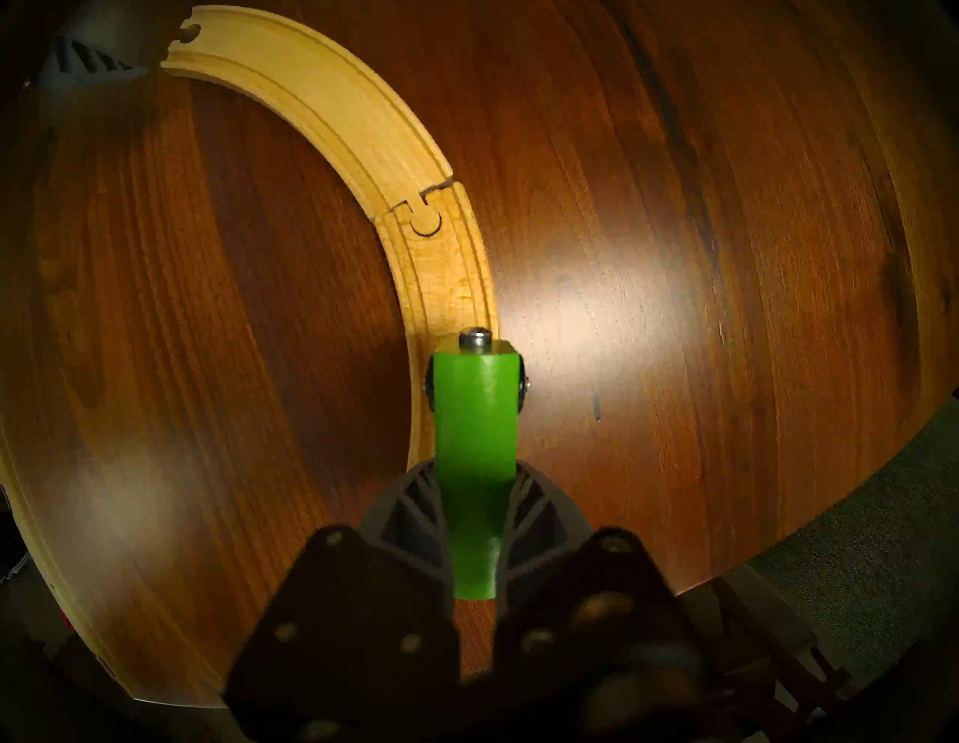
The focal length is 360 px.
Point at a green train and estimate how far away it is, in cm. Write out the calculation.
Location: (475, 415)
Opposite edges: (435, 467), (516, 460)
Span in the image = √((516 - 435)² + (467 - 460)²) = 81 px
Actual span ≈ 2.3 cm
Distance = focal length · actual span / span in the image = 360 · 2.3 / 81 = 10.2 cm
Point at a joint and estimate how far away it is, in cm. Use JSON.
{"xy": [426, 224], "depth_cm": 14.7}
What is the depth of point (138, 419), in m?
0.16
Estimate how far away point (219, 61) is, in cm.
13.0
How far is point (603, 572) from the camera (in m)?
0.06
